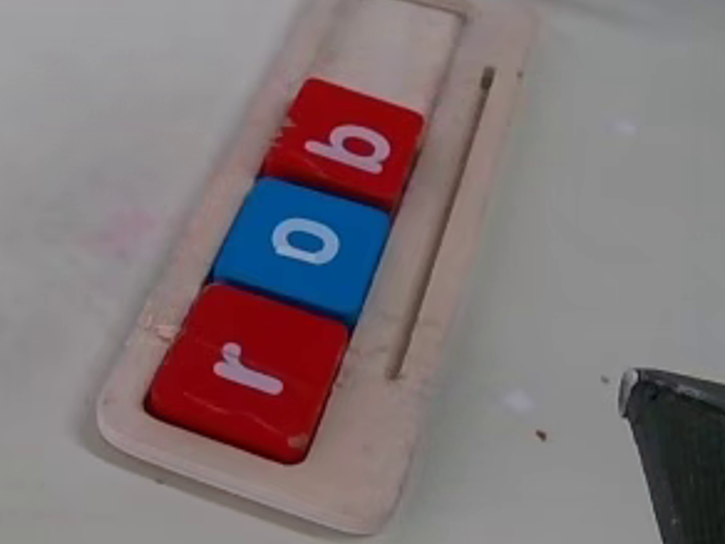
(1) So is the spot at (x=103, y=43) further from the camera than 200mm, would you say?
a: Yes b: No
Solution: a
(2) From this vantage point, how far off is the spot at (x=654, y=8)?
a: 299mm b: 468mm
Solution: a
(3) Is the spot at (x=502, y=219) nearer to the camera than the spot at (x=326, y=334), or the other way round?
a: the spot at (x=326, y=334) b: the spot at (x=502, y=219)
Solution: a
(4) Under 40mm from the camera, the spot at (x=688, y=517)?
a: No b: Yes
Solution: a
